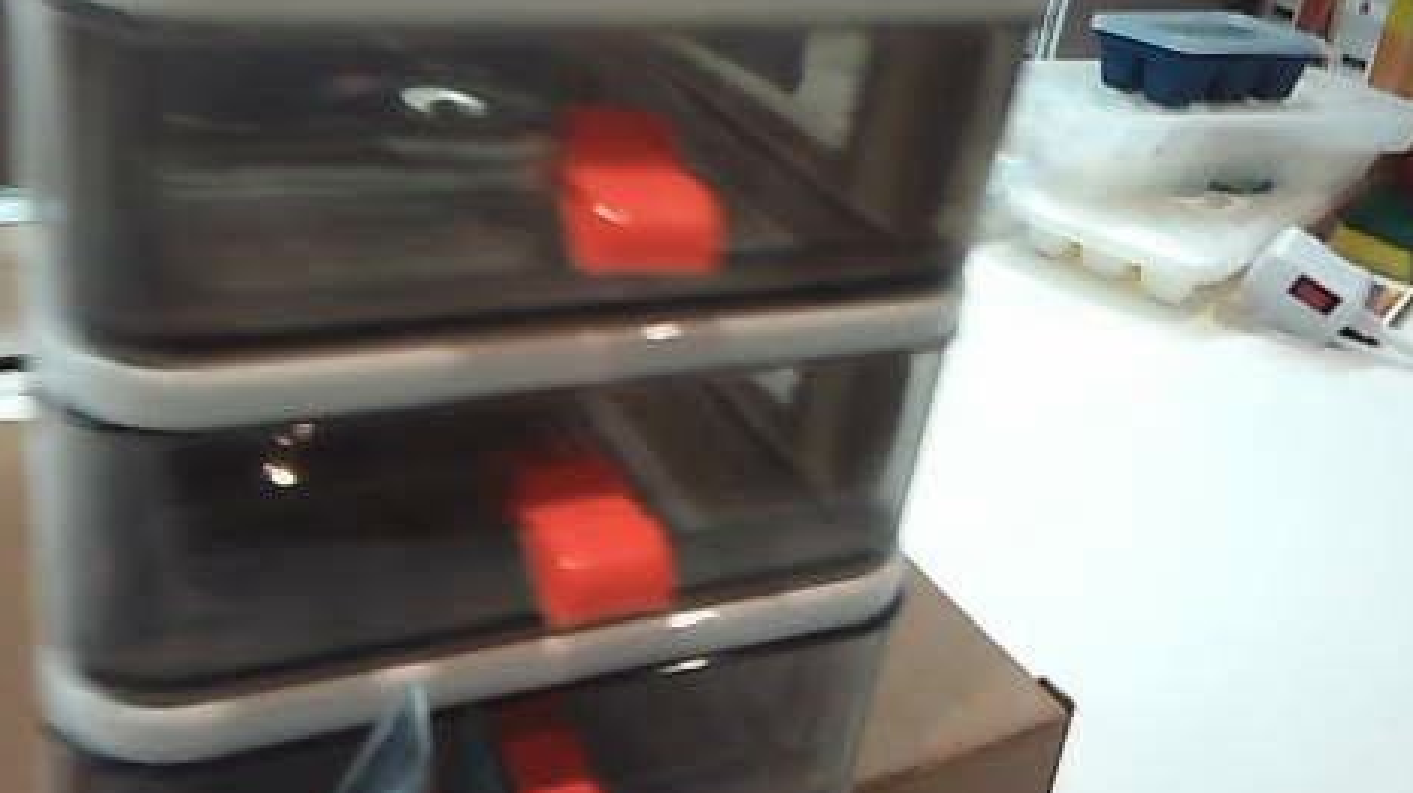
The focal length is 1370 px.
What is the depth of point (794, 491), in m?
0.22
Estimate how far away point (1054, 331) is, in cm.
66.3
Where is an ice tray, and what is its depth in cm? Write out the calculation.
Position in the image: (1217, 62)
Opposite edges: (1099, 59), (1320, 59)
Span in pixels = 1320 − 1099 = 221 px
Physical span ≈ 12.2 cm
Distance from the camera = focal length × physical span ÷ span in pixels = 1370 × 12.2 ÷ 221 = 75.6 cm
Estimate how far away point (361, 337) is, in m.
0.18
